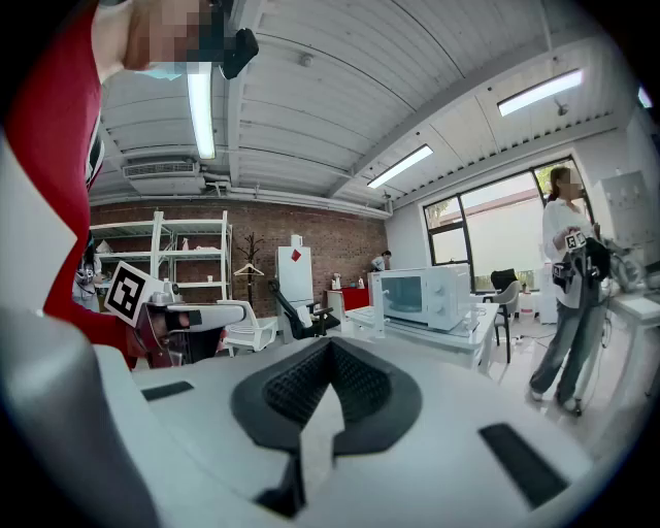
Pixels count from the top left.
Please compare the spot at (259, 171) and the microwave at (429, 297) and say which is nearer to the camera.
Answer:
microwave at (429, 297)
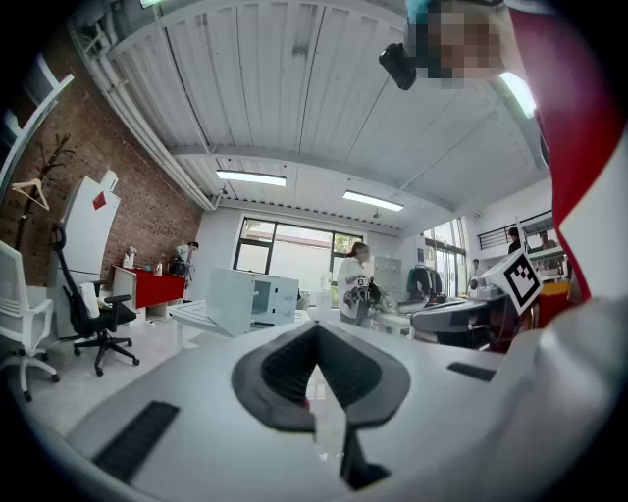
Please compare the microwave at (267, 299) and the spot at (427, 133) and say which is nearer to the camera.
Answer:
microwave at (267, 299)
